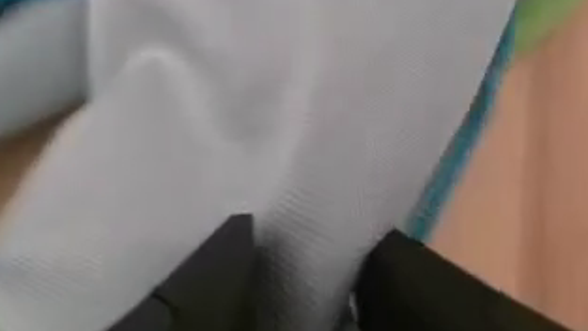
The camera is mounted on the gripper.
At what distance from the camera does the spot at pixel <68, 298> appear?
116 millimeters
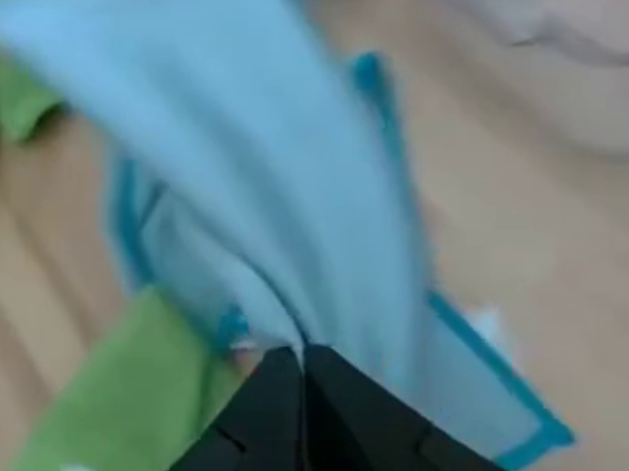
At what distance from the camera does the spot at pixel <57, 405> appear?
339 millimeters
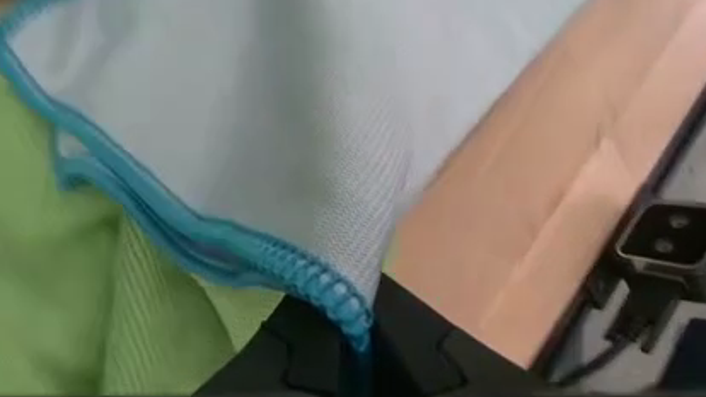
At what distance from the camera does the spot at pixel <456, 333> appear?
75 millimeters
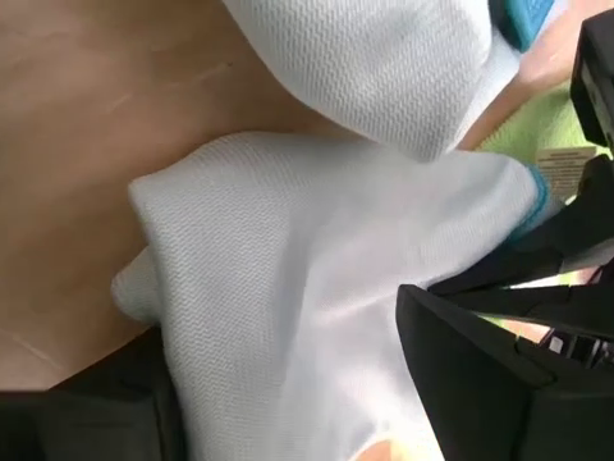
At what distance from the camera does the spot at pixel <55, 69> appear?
67 millimeters
